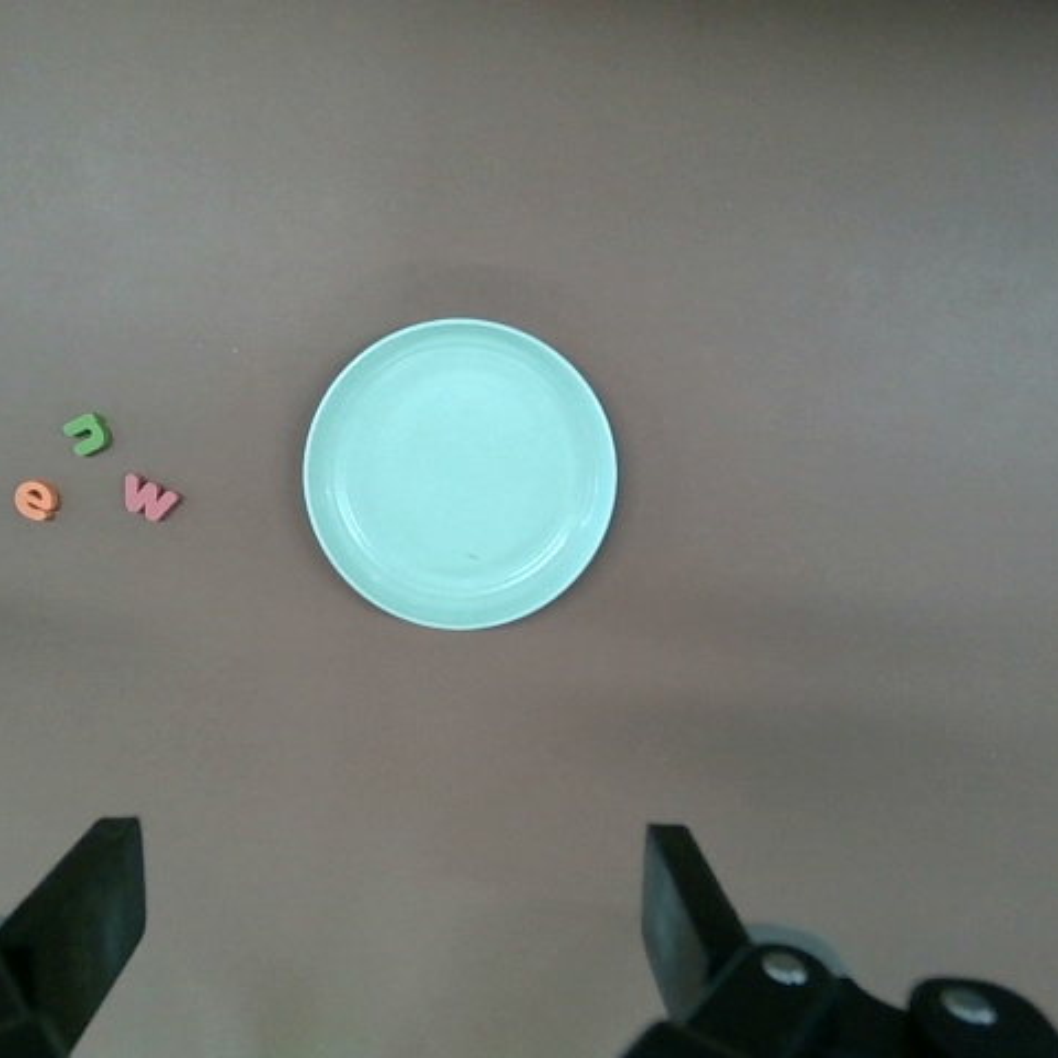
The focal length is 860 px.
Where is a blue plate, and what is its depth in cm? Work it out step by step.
Location: (459, 450)
Edge pixels: (305, 474), (616, 474)
Apparent size = 616 − 305 = 311 px
True size ≈ 19.8 cm
Distance from the camera = focal length × true size / apparent size = 860 × 19.8 / 311 = 54.8 cm
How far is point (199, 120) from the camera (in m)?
0.530
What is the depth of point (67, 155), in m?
0.537
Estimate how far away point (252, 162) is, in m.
0.534
